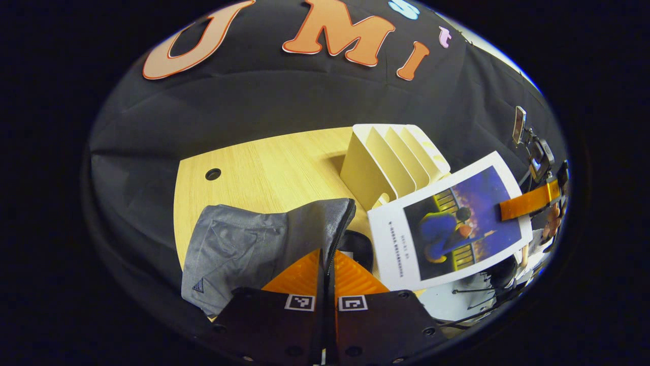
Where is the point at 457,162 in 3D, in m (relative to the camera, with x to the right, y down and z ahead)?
(1.199, -0.246, 1.077)

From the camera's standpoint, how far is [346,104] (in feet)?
2.057

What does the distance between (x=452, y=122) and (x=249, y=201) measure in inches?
61.82

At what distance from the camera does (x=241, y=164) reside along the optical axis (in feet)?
1.594

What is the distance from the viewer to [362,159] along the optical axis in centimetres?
40.4

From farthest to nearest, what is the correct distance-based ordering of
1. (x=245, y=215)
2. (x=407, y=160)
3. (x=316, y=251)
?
(x=407, y=160)
(x=245, y=215)
(x=316, y=251)

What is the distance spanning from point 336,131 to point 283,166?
1.225 ft

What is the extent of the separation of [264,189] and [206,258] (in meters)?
0.263

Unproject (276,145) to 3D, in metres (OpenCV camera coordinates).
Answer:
(-0.182, -0.180, 0.586)

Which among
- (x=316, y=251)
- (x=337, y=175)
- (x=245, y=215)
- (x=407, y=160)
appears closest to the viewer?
(x=316, y=251)

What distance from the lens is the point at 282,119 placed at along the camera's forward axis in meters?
0.553

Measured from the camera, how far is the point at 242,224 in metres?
0.321

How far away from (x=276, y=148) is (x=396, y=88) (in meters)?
0.680

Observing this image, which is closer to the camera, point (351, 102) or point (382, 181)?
point (382, 181)

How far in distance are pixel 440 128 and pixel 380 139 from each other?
1.232 m

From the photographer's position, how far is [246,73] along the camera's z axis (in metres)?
0.315

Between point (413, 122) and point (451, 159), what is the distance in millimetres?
577

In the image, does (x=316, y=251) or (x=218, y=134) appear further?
(x=218, y=134)

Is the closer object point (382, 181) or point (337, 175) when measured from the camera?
point (382, 181)

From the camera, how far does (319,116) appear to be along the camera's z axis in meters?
0.626

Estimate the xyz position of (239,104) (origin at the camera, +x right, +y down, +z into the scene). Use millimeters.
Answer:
(-268, -295, 402)

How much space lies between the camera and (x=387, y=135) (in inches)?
18.29

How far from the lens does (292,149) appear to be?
583mm
